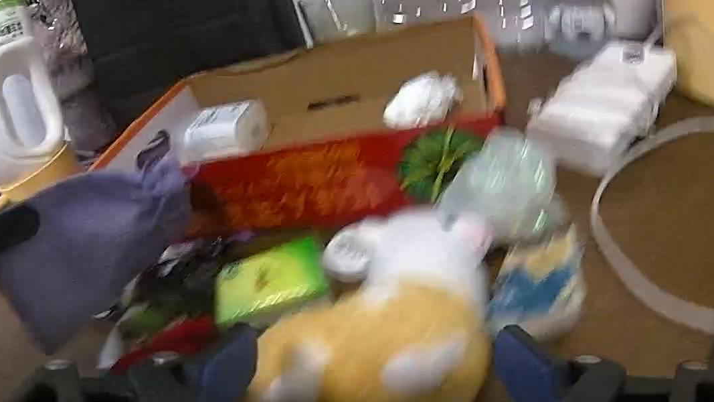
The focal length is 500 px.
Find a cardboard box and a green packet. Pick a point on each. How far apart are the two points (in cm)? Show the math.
Cardboard box: at (330, 165), depth ≈ 29.7 cm
Green packet: at (263, 287), depth ≈ 27.5 cm
Gap across the image ≈ 7.9 cm
Depth gap = 29.7 − 27.5 = 2.2 cm
Distance = √(gap across the image² + depth gap²) = √(7.9² + 2.2²) = 8.2 cm
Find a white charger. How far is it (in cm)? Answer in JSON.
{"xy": [609, 102], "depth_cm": 32.4}
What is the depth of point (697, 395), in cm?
7.6
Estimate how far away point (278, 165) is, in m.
0.30
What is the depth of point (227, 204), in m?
0.33
